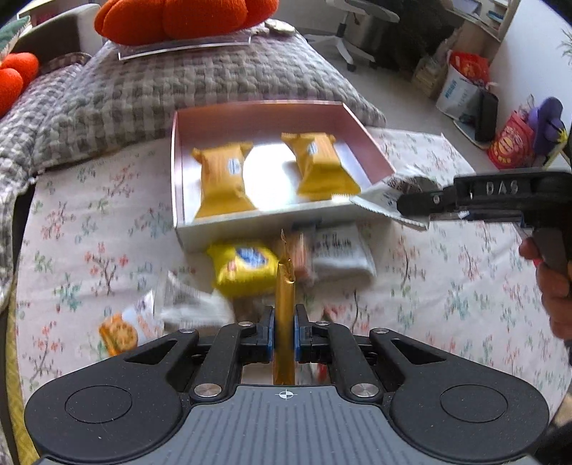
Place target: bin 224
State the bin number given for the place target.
Bin 224
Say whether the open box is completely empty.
No, there are packets inside the box.
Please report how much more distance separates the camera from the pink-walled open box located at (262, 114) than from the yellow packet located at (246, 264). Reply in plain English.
Relative to the camera, the pink-walled open box located at (262, 114) is deeper than the yellow packet located at (246, 264) by 15.1 centimeters.
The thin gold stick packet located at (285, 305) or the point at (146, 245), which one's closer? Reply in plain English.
Of the point at (146, 245) and the thin gold stick packet located at (285, 305), the lower depth value goes to the thin gold stick packet located at (285, 305).
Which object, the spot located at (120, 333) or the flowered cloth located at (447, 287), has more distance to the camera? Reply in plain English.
Seen from the camera, of the spot located at (120, 333) and the flowered cloth located at (447, 287) the further one is the flowered cloth.
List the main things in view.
In view are an open box, several small packets, a floral cloth, a grey quilted cover, orange pumpkin-shaped cushions, an office chair base, bags on the floor, black grippers and part of a hand.
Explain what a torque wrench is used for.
A torque wrench is used to tighten a bolt or nut to a specific torque.
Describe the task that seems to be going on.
Small packets seem to be getting sorted between the floral cloth and an open box.
